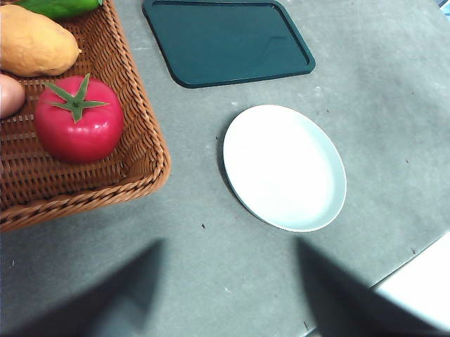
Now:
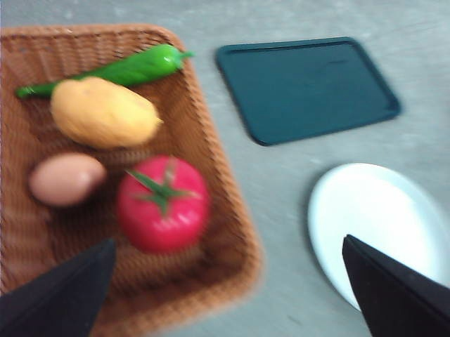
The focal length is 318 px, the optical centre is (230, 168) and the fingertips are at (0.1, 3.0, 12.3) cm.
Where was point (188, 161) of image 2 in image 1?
[108, 86]
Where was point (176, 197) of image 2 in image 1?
[89, 108]
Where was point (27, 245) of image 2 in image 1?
out of view
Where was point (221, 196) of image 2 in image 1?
[138, 117]
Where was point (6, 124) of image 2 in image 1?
out of view
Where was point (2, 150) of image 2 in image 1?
out of view
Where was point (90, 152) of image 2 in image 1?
[11, 76]
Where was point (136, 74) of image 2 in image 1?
[58, 8]
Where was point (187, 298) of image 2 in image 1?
[100, 192]
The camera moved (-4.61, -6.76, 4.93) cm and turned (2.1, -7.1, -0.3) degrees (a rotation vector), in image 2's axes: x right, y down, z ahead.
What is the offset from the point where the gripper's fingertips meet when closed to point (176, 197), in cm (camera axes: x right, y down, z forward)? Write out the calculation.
Same point in image 1: (89, 108)
Lens distortion: small
Without the rotation = (89, 108) rotated by (-2.1, 7.1, 0.3) degrees = (135, 122)
Shift in y = 122 − 197 = -75 px
Pixels from centre = 122 − 168 = -46 px
Depth = (focal length × move down − pixels from centre × move ahead) ÷ shift = (318 × (-6.76) − (-46) × 4.93) ÷ (-75) = (-2149.68 − (-226.78)) ÷ (-75) = -1922.9 ÷ (-75) = 25.6 cm
Right of the camera = (x − centre x) × depth ÷ focal length = (176 − 230) × 25.6 ÷ 318 = -4.3 cm
Down from the camera = (y − centre y) × depth ÷ focal length = (197 − 168) × 25.6 ÷ 318 = 2.3 cm
From the fingertips = (right, down, depth) − fingertips = (-4.3, 2.3, 25.6) − (0.1, 3.0, 12.3) = (-4.4, -0.7, 13.3) cm
Between the fingers? no
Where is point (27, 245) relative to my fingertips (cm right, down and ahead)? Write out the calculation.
Same point in image 1: out of view, so can't triangulate
Depth by eye ≈ 25.4 cm
Right of the camera ≈ -16.0 cm
Down from the camera ≈ 6.1 cm
From the fingertips = (right, down, depth) − fingertips = (-16.0, 6.1, 25.4) − (0.1, 3.0, 12.3) = (-16.1, 3.1, 13.1) cm
Between the fingers? no
